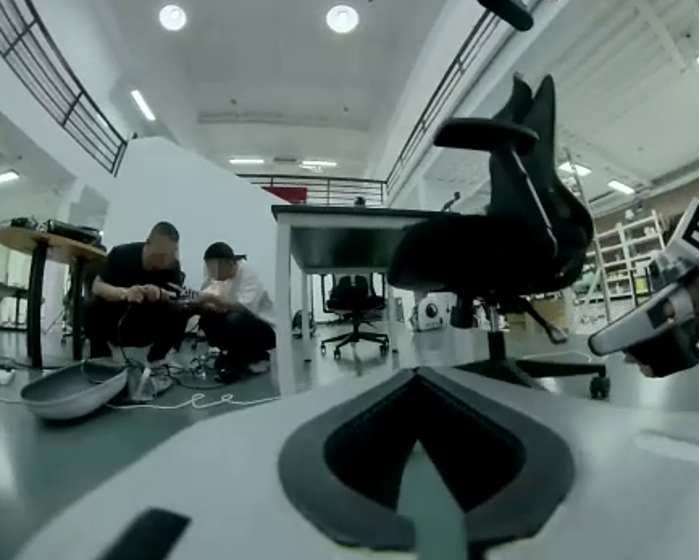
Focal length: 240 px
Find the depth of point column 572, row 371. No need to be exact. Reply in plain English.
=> It's about 0.5 metres away.
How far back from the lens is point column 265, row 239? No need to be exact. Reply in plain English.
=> Around 4.0 metres.
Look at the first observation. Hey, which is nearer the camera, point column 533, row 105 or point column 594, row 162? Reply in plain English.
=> It's point column 533, row 105.
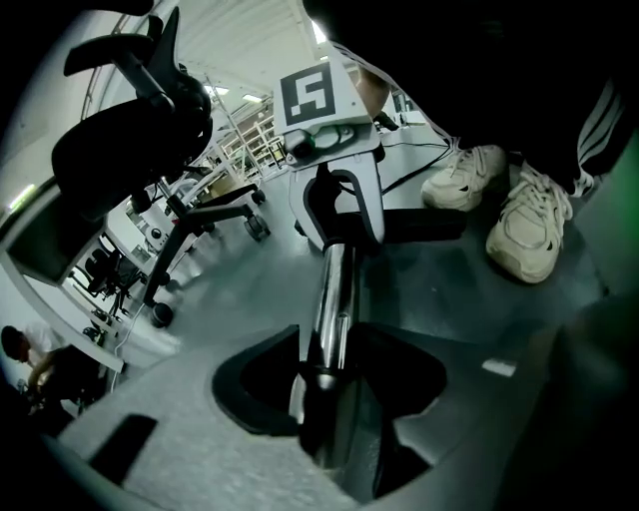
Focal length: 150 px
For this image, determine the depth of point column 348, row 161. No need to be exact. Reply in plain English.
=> 0.2 metres or so.
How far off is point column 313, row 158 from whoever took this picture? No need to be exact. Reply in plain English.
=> 0.2 metres from the camera.
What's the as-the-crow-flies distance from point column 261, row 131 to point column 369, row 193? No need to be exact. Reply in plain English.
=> Around 7.3 metres.
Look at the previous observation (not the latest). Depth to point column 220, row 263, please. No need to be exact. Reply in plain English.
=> About 1.5 metres.
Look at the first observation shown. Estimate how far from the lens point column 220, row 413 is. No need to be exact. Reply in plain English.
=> Looks like 0.8 metres.
